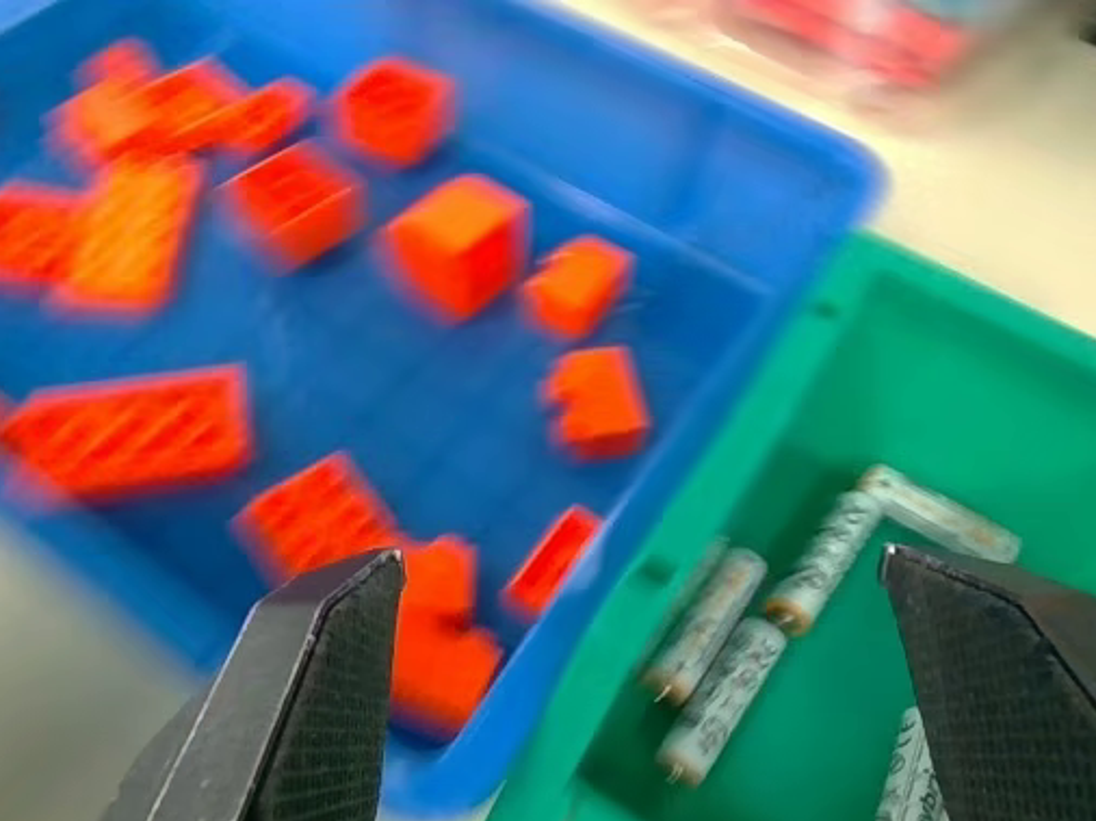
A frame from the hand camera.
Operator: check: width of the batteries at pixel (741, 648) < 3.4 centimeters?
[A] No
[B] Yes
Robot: [B]
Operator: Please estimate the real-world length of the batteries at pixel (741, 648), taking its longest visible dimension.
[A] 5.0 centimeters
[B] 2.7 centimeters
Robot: [A]
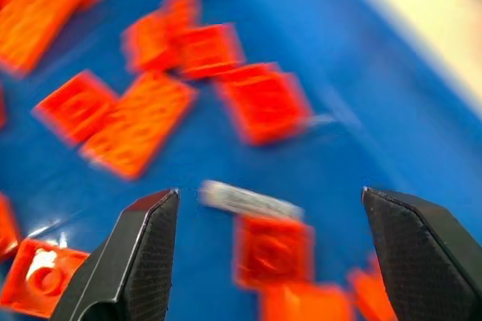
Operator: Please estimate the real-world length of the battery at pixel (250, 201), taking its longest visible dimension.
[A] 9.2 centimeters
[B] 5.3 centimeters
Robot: [B]
